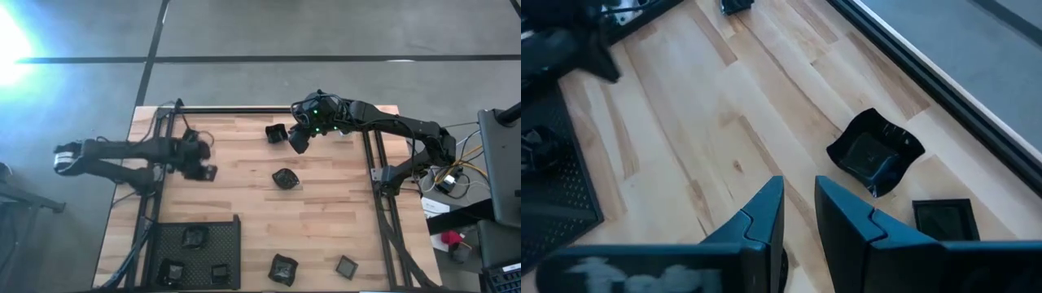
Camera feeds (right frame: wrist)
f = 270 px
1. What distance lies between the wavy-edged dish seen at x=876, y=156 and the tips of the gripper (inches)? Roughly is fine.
Estimated at 10 in.
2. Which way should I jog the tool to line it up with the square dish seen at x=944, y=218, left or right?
Easy: right.
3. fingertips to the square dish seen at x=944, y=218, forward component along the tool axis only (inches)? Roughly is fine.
Roughly 6 in ahead of the tips.
